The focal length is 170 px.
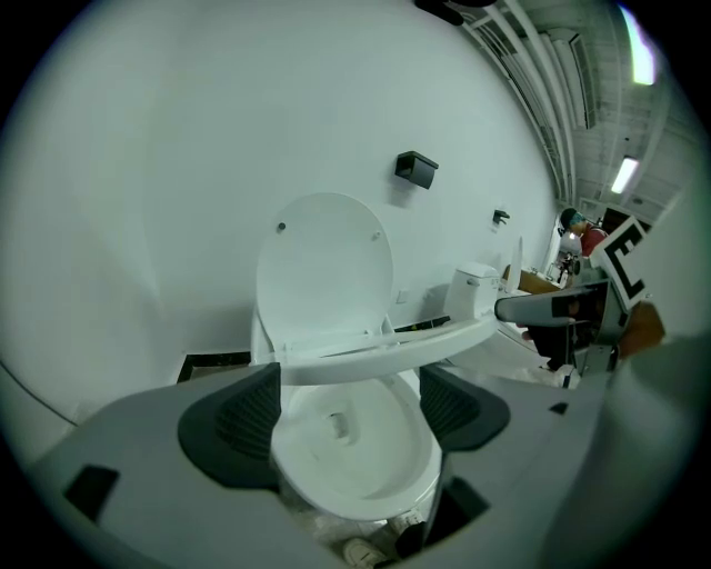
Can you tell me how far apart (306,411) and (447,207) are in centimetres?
122.2

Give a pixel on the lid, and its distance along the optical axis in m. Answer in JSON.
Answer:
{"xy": [326, 261], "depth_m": 0.417}

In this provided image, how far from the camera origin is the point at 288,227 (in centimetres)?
35.6

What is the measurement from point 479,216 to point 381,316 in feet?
4.080

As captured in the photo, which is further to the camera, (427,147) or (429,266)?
(429,266)

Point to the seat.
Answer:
(378, 357)

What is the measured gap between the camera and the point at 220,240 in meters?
0.533

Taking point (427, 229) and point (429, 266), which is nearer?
point (427, 229)

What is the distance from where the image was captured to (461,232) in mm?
1065

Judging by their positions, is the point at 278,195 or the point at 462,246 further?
the point at 462,246

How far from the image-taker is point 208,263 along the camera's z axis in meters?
0.540

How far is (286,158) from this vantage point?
515 millimetres

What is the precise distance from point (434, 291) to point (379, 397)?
945 millimetres

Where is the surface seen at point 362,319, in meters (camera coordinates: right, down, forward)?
(0.025, 0.112, 0.494)

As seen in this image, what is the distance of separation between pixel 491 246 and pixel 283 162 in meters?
1.809

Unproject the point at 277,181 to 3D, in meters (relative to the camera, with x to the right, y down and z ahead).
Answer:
(-0.291, -0.380, 0.540)

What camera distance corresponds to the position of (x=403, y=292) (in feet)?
3.424

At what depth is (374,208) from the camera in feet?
2.426

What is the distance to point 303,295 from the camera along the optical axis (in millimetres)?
407
